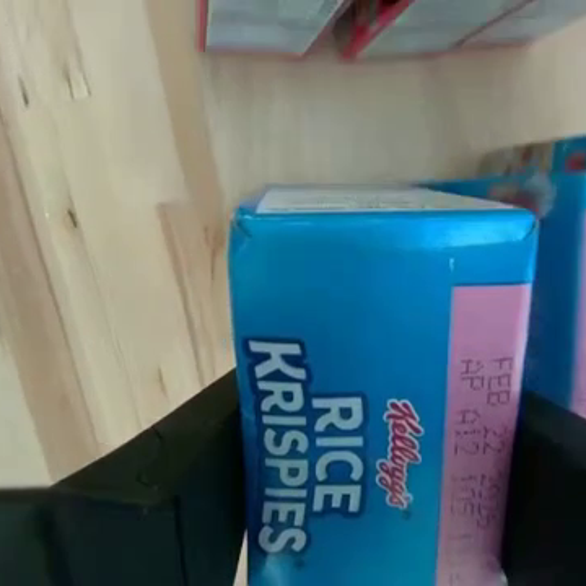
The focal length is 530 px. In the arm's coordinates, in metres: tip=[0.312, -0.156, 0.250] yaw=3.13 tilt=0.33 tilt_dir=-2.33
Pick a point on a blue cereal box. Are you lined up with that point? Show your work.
Blue cereal box: at (381, 274)
Going straight down, the gripper lands at: (360, 386)
Gap right in the image ≈ -0.009 m (measured in the arm's xy plane; from this camera angle, the point appears right of the landing spot)
Gap up in the image ≈ 0.027 m
Image right, in the arm's axes = (cos(yaw), sin(yaw)) = (cos(3.13), sin(3.13)) = (-1.000, 0.012)
Image up, in the arm's axes = (-sin(yaw), cos(yaw)) = (-0.012, -1.000)
Move = gap right * image right + gap up * image up = -0.009 * (-1.000, 0.012) + 0.027 * (-0.012, -1.000) = (0.009, -0.027) m
Target = tip + move = (0.312, -0.156) + (0.009, -0.027) = (0.321, -0.183) m
Distance to move = sqrt(0.009^2 + (-0.027)^2) = 0.028 m
Lined up (within 0.02 m)? 0.028 >= 0.02, so no
